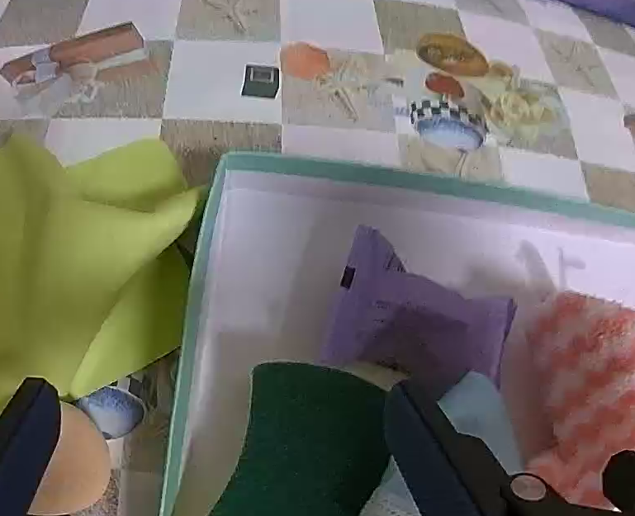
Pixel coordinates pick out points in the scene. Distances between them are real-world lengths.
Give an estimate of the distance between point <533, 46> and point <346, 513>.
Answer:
33.8 centimetres
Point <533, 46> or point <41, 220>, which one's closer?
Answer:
Point <41, 220>
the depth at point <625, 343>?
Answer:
18.9 centimetres
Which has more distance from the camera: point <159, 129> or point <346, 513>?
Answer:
Point <159, 129>
